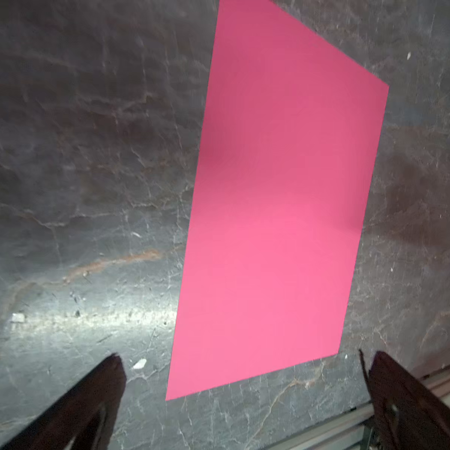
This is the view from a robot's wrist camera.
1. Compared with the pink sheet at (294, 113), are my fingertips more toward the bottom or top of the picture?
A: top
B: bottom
B
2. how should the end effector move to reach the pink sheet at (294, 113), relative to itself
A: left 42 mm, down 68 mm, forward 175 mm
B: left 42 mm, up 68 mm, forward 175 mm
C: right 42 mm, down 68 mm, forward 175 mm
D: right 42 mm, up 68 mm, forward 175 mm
D
